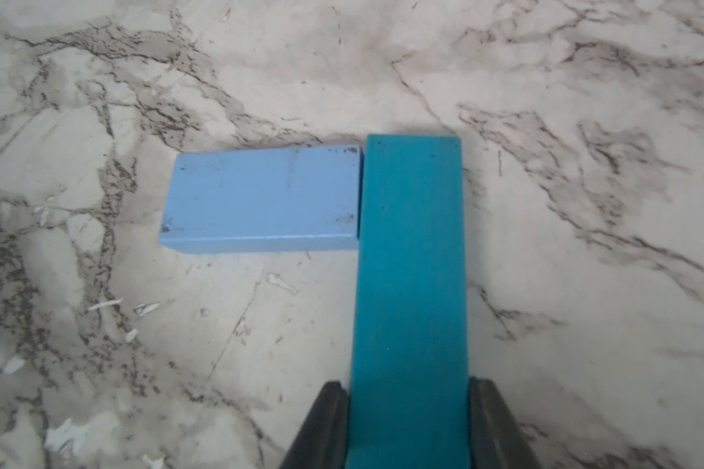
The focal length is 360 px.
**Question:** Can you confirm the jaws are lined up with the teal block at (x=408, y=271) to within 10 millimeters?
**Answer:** No

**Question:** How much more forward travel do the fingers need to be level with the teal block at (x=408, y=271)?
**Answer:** 0.017 meters

